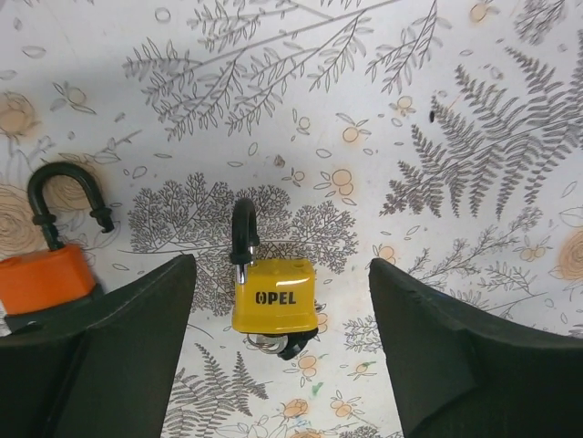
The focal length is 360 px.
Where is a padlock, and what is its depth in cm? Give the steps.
Location: (276, 305)
Edge pixels: (235, 280), (314, 277)
Size in the image = √((314 − 235)² + (280 − 277)²) = 79 px
Physical size ≈ 4.3 cm
Depth = focal length × physical size ÷ size in the image = 360 × 4.3 ÷ 79 = 19.6 cm
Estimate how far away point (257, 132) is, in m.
0.19
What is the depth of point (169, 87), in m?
0.17
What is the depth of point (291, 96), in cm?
18.1
